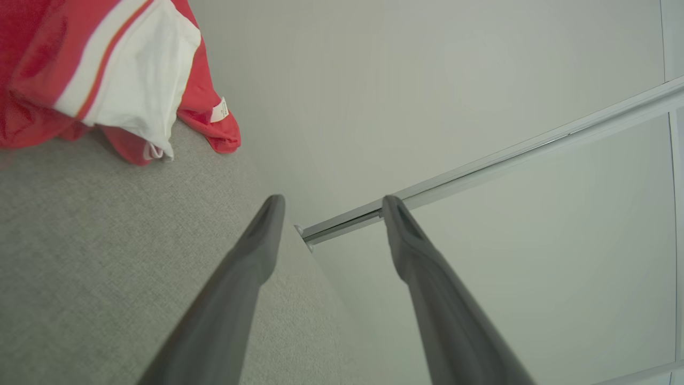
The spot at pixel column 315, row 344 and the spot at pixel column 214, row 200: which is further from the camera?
The spot at pixel column 315, row 344
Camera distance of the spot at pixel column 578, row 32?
57.8 cm
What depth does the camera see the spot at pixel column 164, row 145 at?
19.8 cm
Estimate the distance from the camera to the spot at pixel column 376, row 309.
90.6 cm
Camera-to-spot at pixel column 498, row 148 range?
68.2 cm
